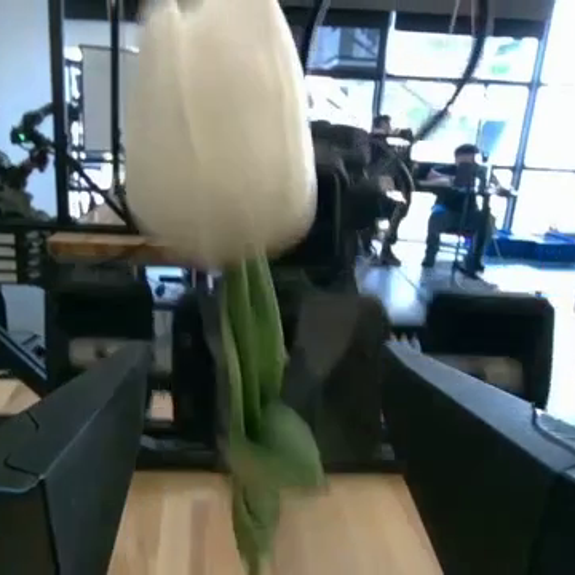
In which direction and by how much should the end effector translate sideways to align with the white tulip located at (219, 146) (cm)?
1.2 cm to the left, roughly.

